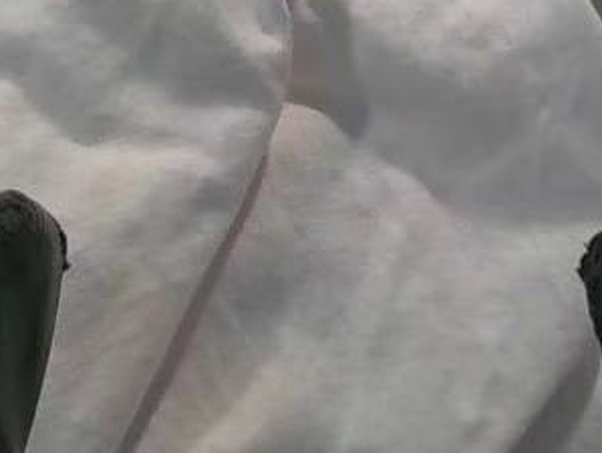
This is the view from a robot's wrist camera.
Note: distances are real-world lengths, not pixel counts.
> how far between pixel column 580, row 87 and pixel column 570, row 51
0.8 centimetres.
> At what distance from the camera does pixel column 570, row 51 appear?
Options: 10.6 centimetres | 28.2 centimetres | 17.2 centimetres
17.2 centimetres
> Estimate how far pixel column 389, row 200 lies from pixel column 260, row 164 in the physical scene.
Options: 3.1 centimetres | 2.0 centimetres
3.1 centimetres
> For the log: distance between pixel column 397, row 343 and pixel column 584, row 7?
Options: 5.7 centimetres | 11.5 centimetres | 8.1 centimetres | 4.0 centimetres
8.1 centimetres
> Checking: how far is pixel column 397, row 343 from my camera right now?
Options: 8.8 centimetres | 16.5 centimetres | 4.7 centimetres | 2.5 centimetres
16.5 centimetres
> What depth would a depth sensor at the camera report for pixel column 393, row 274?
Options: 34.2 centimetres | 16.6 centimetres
16.6 centimetres
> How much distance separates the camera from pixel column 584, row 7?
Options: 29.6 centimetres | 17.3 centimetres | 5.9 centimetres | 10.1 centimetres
17.3 centimetres
